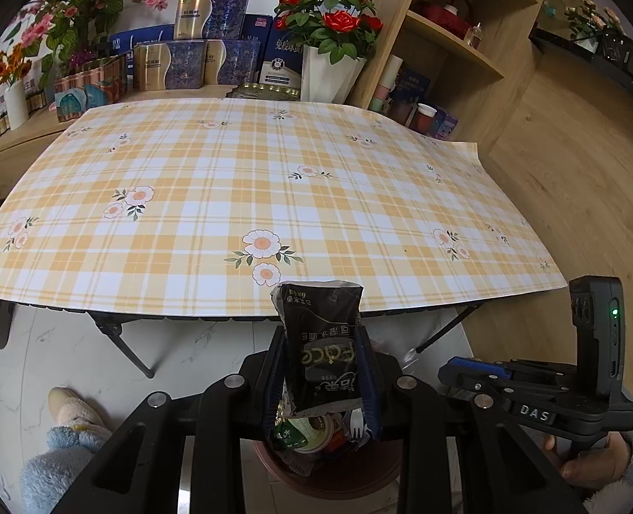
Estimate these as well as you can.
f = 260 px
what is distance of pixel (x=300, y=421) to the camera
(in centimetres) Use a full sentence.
In this image, the depth of pixel (x=300, y=421) is roughly 35.8 cm.

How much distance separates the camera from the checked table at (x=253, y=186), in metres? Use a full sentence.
The checked table at (x=253, y=186) is at a depth of 0.322 m.

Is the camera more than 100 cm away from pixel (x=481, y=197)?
no

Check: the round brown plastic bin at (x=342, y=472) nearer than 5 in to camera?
no

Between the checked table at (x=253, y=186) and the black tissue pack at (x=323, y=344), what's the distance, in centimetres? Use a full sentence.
The segment joining the checked table at (x=253, y=186) and the black tissue pack at (x=323, y=344) has a length of 26.1 cm.

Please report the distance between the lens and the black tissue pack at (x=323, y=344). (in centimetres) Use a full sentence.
Relative to the camera, the black tissue pack at (x=323, y=344) sits at a depth of 11.1 cm.

